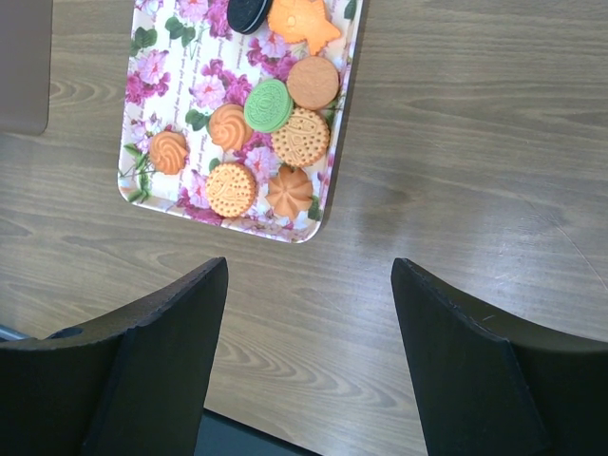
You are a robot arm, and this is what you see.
### If the orange swirl cookie near column 231, row 132 slid a bit rightward in the camera's view, would the room between it and the gripper become larger or smaller?
smaller

### Which side edge, left or right, would the flower-printed rectangular tray near column 193, row 66 leave the frame through if it took the longest horizontal path out?
right

